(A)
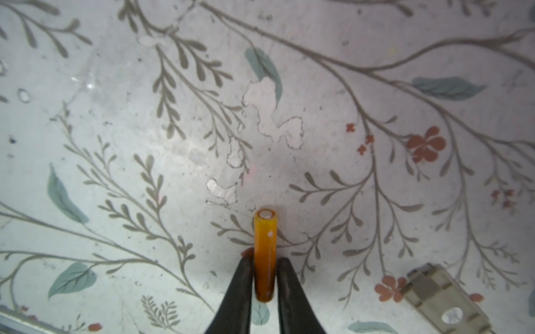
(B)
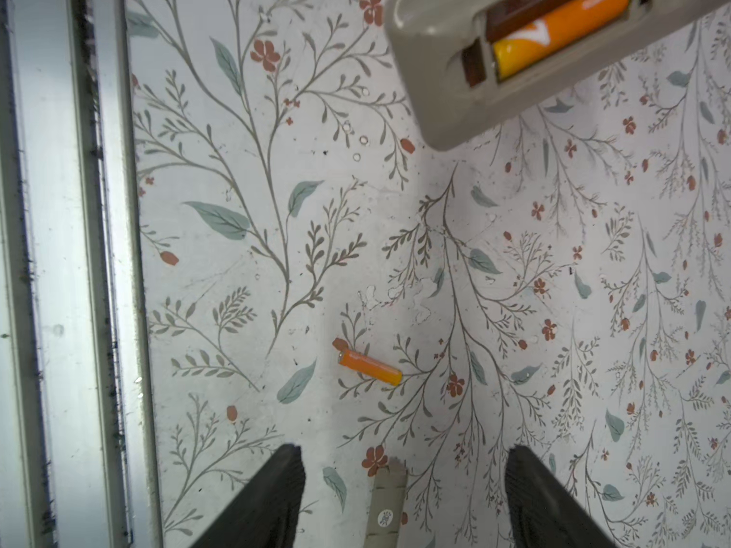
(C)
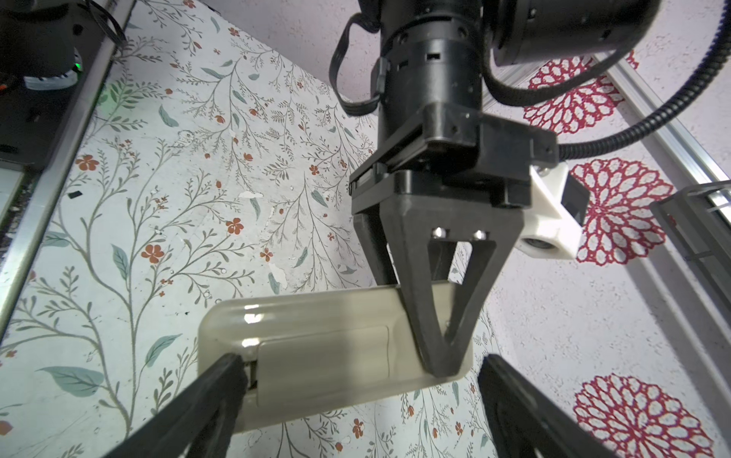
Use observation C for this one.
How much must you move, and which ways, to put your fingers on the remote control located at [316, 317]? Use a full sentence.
Reaching the remote control located at [316, 317] means the fingers travel 1.8 cm to the left, 0.5 cm up and 1.9 cm forward.
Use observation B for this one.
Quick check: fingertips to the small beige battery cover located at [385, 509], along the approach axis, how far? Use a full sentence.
Along the tool axis, the small beige battery cover located at [385, 509] sits beyond the tool tip by 6.9 cm.
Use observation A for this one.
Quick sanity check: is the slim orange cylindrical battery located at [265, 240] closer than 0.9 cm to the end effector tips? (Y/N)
N
